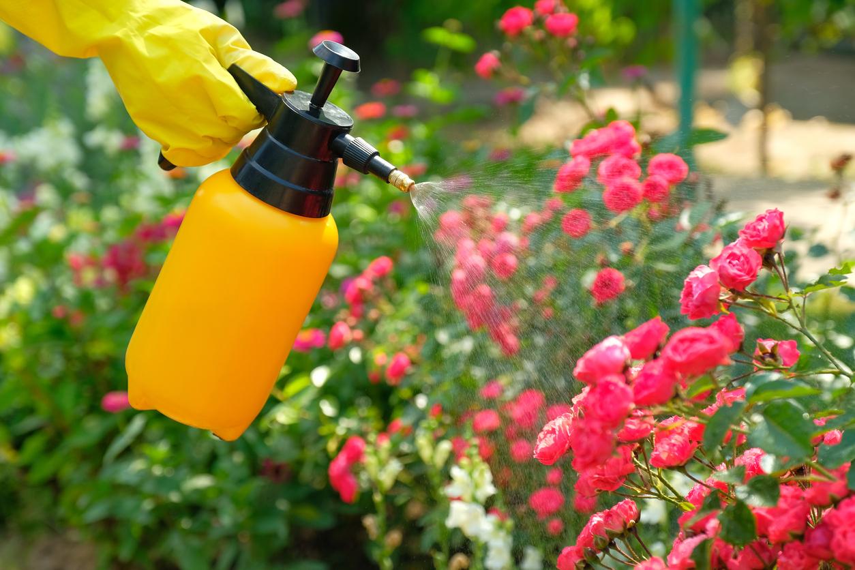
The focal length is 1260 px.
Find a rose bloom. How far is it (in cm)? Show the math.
Location: (695, 351)
Edges: (662, 358), (729, 344)
Span in the image = sqrt((729 - 662)^2 + (358 - 344)^2) = 68 px
Real span: about 3.9 cm
Depth = focal length * real span / span in the image = 1260 * 3.9 / 68 = 72.3 cm
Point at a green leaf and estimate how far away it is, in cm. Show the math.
Location: (779, 391)
Edges: (746, 393), (821, 391)
Span in the image = sqrt((821 - 746)^2 + (393 - 391)^2) = 75 px
Real span: about 4.4 cm
Depth = focal length * real span / span in the image = 1260 * 4.4 / 75 = 73.9 cm
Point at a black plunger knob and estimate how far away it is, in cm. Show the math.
Location: (331, 70)
Edges: (313, 112), (342, 46)
Span in the image = sqrt((342 - 313)^2 + (112 - 46)^2) = 72 px
Real span: about 5.1 cm
Depth = focal length * real span / span in the image = 1260 * 5.1 / 72 = 89.2 cm
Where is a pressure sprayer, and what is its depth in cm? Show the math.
Location: (249, 260)
Edges: (174, 417), (348, 51)
Span in the image = sqrt((348 - 174)^2 + (417 - 51)^2) = 405 px
Real span: about 29.0 cm
Depth = focal length * real span / span in the image = 1260 * 29.0 / 405 = 90.2 cm
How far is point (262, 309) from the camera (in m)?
0.901
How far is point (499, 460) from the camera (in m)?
1.214
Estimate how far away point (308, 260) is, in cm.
90.2
